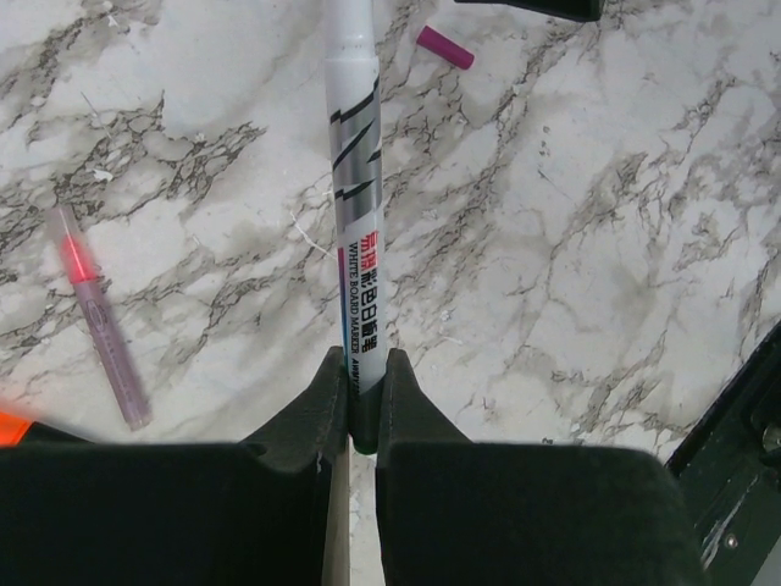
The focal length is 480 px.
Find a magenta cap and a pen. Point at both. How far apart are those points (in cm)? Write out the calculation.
Magenta cap: at (437, 43), depth ≈ 32.3 cm
Pen: at (350, 55), depth ≈ 8.2 cm
Gap in the image plane ≈ 13.7 cm
Depth gap = 32.3 - 8.2 = 24.1 cm
Straight-line distance = sqrt(gap in the image plane^2 + depth gap^2) = sqrt(13.7^2 + 24.1^2) = 27.7 cm
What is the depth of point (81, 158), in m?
0.253
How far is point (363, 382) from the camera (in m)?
0.117
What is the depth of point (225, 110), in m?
0.280
